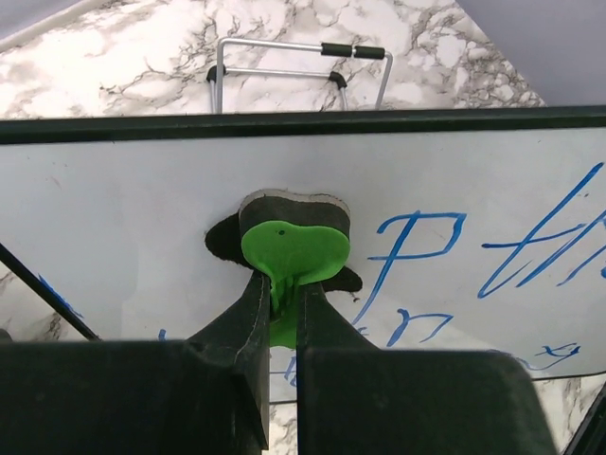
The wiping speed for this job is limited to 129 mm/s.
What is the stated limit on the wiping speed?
The wiping speed is limited to 129 mm/s.

Which one is farther, camera-wise: the eraser at (x=289, y=248) or the spot at pixel (x=221, y=293)? Answer in a sentence.
The farther one is the spot at pixel (x=221, y=293).

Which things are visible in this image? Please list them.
Whiteboard, green and black eraser, blue writing, metal frame, marbled surface, dark gripper

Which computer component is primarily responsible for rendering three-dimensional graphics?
The graphics processing unit (GPU)

How far does the camera sit from the spot at pixel (x=380, y=243)? Tell me briefly.
151 mm from the camera.

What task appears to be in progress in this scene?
The gripper appears to be using an eraser to wipe blue writing off a whiteboard.

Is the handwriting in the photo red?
No, the handwriting is blue.

